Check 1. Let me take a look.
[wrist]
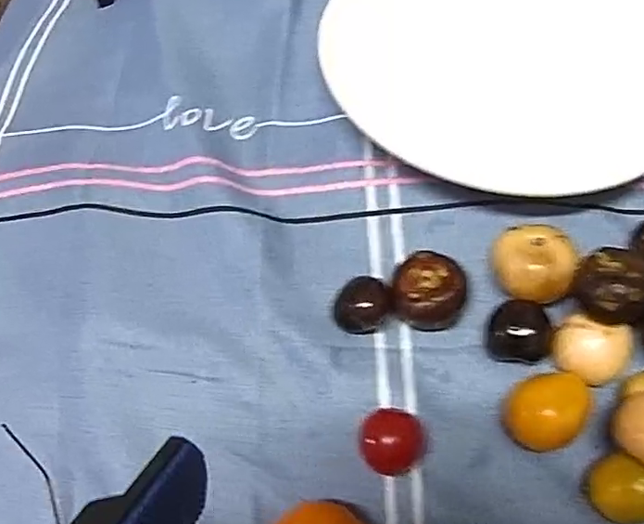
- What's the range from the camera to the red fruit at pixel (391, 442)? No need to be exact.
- approximately 25 centimetres
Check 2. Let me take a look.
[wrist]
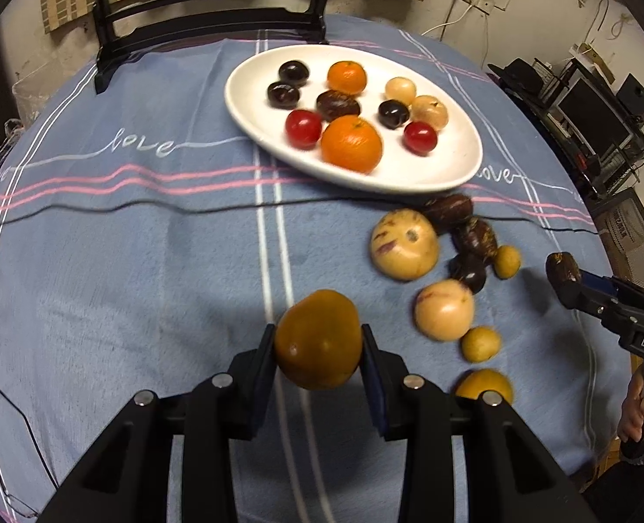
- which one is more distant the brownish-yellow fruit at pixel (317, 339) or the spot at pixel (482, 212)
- the spot at pixel (482, 212)
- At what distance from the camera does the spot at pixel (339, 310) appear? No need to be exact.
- approximately 10 centimetres
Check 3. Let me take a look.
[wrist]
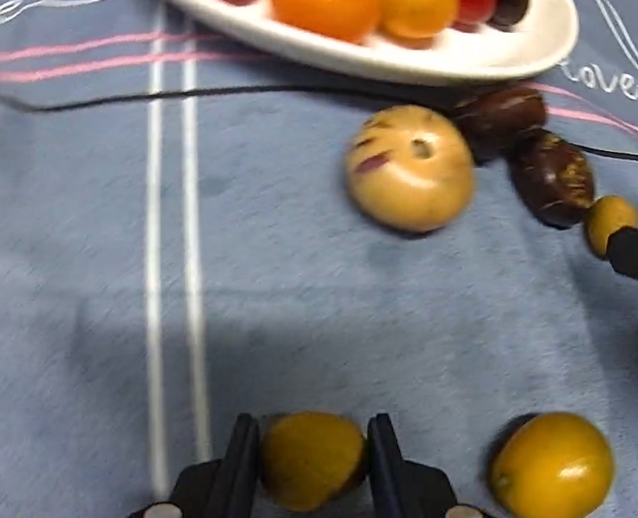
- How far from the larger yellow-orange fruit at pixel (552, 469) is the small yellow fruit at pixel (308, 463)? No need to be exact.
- approximately 8 centimetres
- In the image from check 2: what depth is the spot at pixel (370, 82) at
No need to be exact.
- approximately 27 centimetres
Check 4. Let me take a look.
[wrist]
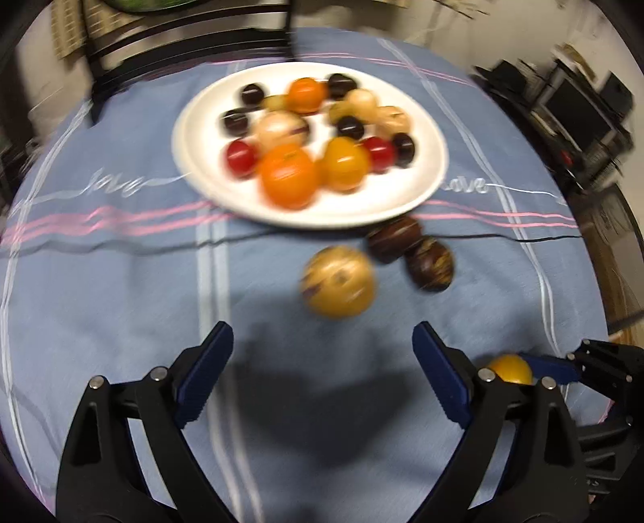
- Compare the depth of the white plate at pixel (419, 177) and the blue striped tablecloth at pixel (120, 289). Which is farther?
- the white plate
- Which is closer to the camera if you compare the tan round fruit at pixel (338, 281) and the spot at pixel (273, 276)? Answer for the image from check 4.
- the tan round fruit at pixel (338, 281)
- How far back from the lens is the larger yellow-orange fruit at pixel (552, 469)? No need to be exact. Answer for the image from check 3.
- approximately 12 centimetres
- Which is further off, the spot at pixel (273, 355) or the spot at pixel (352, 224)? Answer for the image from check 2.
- the spot at pixel (352, 224)
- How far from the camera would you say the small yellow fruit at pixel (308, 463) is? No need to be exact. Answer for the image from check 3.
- approximately 10 centimetres
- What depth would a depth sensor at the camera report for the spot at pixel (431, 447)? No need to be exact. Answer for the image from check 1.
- approximately 27 centimetres
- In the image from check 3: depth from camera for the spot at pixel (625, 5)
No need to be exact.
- approximately 31 centimetres
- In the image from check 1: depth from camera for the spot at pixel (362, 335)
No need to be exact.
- approximately 30 centimetres
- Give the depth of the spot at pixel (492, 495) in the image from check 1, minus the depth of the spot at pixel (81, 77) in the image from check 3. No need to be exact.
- 8 centimetres
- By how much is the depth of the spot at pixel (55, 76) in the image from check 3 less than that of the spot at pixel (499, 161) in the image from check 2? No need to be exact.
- 10 centimetres
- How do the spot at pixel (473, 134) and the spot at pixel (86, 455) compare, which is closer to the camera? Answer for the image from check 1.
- the spot at pixel (86, 455)
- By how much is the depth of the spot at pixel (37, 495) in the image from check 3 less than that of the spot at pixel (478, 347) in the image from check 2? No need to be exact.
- 4 centimetres
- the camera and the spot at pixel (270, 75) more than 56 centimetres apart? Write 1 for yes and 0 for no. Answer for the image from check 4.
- 0
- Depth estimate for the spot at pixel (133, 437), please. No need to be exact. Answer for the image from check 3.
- approximately 12 centimetres
